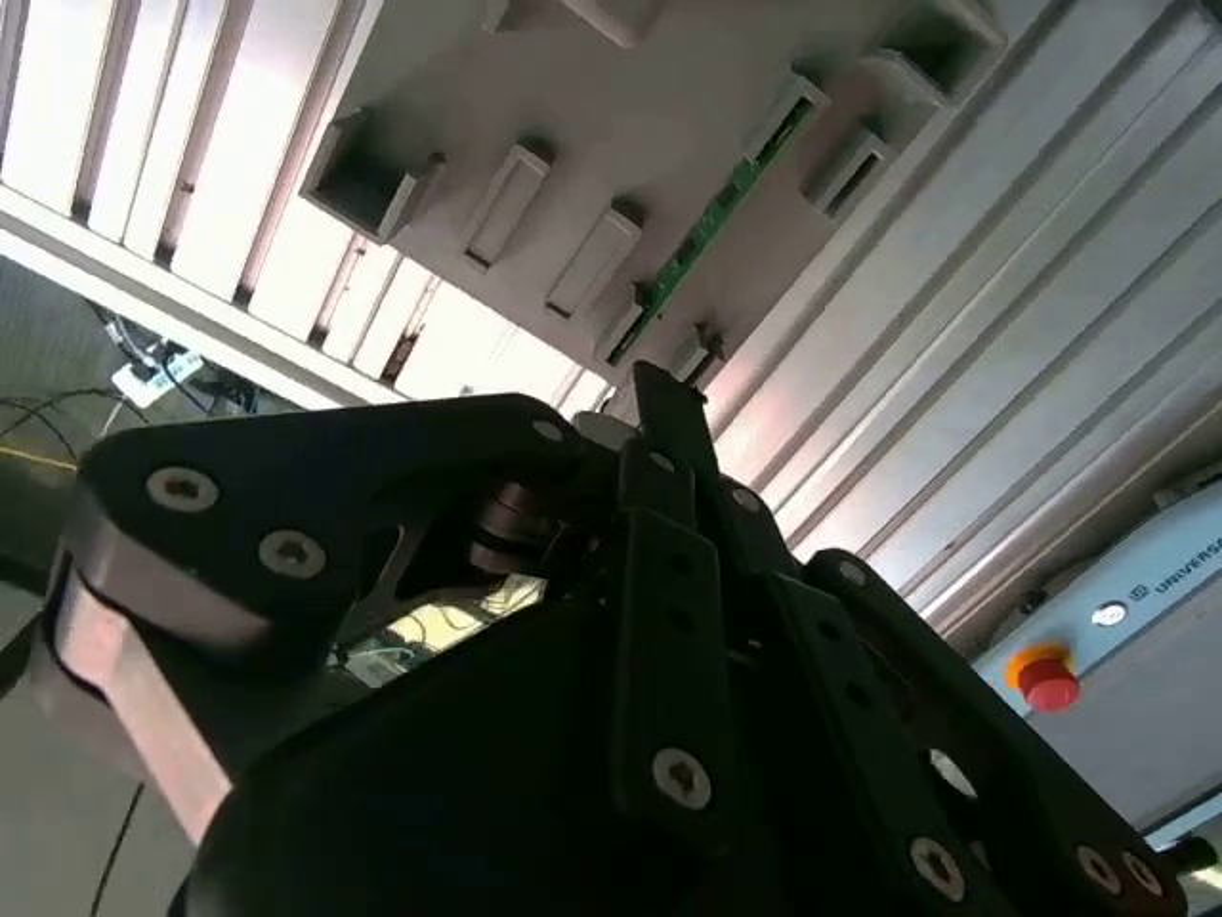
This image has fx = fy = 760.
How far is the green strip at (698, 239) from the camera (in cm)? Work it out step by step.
True span ~ 13.3 cm
Edge pixels: (609, 361), (801, 100)
Span in pixels = sqrt((801 - 609)**2 + (361 - 100)**2) = 324 px
Depth = focal length * true span / span in pixels = 760 * 13.3 / 324 = 31.2 cm
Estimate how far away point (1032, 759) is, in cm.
9.7
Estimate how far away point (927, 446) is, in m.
0.40
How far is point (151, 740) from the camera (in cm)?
7.2
